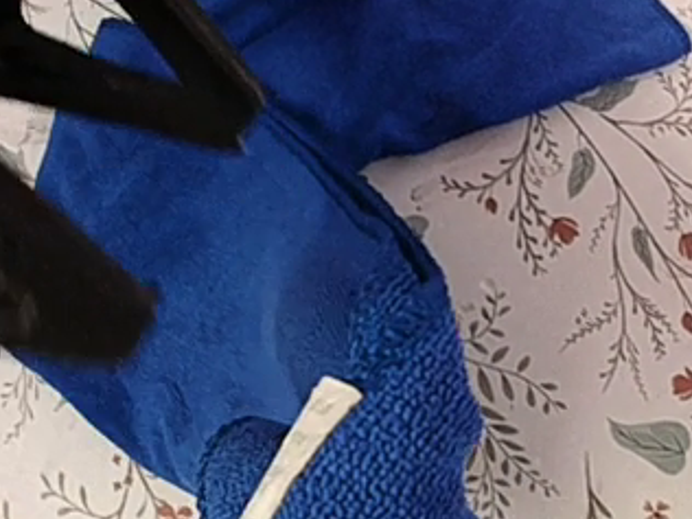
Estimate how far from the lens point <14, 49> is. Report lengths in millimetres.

145 millimetres.

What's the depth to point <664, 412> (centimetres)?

26.0 centimetres.

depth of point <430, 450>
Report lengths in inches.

3.3 inches.

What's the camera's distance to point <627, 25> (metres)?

0.304 metres.

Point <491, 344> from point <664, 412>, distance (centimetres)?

7.2 centimetres.

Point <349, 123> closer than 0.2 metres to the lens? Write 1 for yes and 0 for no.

0

